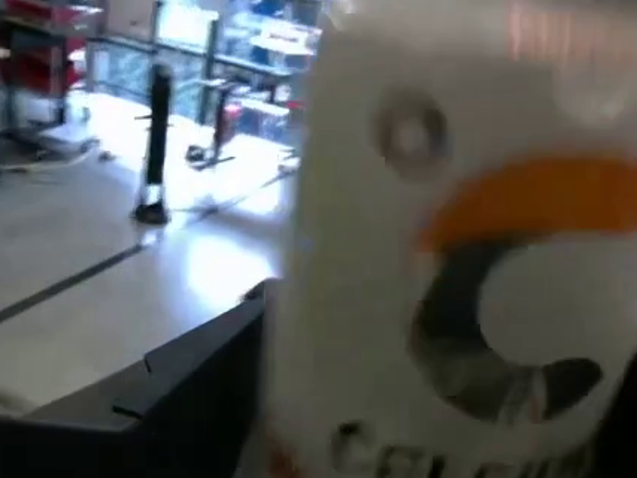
What's the depth of the surface at [254, 66] in this frame in centimetres? 458 centimeters from the camera.
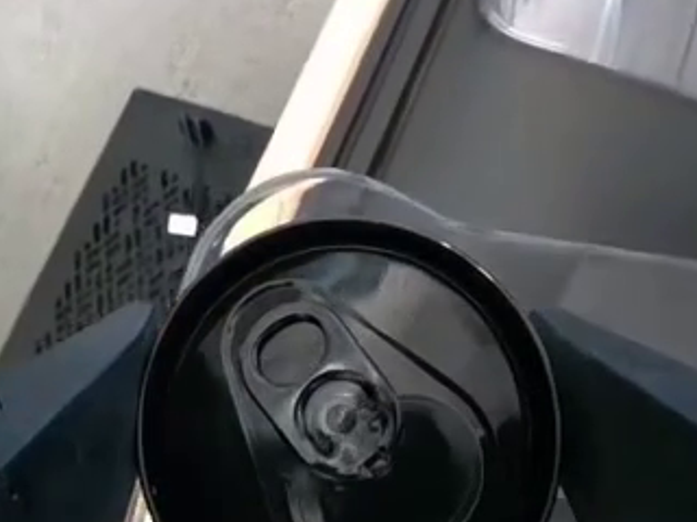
What's the depth of the surface at [290, 427] in this frame in centimetres? 9 centimeters from the camera.
